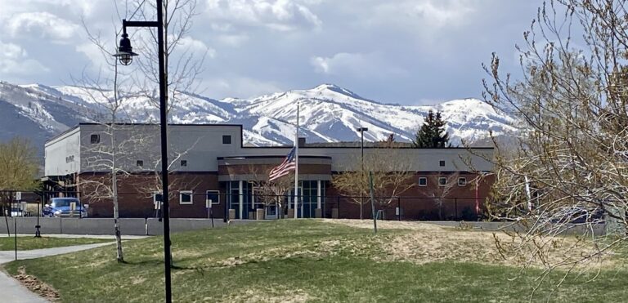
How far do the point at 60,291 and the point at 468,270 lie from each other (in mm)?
9578

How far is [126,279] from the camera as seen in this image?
750 inches

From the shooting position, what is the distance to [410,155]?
60.6 m

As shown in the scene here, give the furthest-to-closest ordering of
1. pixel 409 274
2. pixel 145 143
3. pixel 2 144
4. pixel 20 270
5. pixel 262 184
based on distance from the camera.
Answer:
1. pixel 2 144
2. pixel 262 184
3. pixel 145 143
4. pixel 20 270
5. pixel 409 274

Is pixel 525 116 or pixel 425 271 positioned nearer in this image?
pixel 525 116

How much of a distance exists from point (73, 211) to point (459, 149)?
29.4 meters

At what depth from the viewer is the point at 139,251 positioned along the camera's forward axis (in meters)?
23.3

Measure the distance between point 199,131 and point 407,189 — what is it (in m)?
16.3

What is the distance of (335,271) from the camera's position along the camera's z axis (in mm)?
16609

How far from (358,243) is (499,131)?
13.7 ft

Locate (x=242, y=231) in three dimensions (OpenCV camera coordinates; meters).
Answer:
(-2.41, 2.70, 27.31)

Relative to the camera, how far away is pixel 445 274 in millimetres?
15578

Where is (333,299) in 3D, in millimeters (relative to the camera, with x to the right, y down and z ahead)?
(340, 2618, 14328)

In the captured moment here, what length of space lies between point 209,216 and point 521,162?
45881 millimetres

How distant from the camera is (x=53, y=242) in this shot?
34531 millimetres

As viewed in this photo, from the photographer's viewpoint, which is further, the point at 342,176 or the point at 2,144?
the point at 2,144

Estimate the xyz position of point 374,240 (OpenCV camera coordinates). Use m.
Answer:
(1.46, 2.14, 19.42)

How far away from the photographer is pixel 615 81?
27.3 ft

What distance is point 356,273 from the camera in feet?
53.6

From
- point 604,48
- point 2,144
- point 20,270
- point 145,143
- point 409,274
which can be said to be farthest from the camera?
point 2,144

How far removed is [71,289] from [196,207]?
3936 cm

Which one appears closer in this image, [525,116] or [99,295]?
[525,116]

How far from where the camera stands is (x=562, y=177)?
8.74 meters
